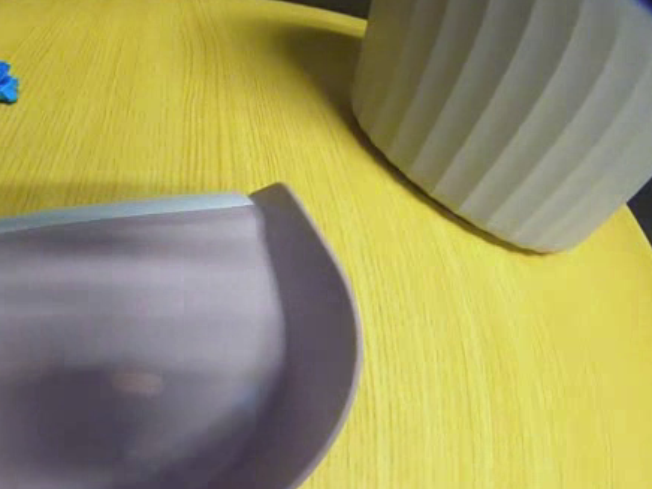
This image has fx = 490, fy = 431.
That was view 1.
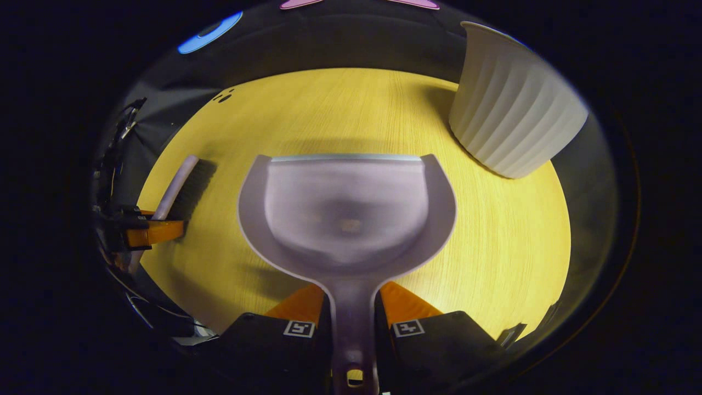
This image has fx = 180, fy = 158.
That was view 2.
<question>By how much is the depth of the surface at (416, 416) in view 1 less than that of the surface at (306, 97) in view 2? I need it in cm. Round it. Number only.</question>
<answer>7</answer>
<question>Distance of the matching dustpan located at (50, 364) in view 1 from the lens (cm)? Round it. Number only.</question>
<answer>13</answer>
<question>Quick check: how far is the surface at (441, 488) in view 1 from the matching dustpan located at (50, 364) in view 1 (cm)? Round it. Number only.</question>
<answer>16</answer>
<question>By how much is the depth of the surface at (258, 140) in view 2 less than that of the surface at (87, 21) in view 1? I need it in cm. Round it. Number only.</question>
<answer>11</answer>
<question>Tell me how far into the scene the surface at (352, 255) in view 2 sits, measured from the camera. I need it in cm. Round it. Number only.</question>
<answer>15</answer>
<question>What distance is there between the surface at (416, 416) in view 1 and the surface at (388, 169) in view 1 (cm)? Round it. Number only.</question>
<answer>16</answer>
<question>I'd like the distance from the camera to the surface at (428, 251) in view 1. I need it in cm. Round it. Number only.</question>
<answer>24</answer>
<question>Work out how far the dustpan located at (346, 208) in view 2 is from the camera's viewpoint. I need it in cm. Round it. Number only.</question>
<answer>17</answer>
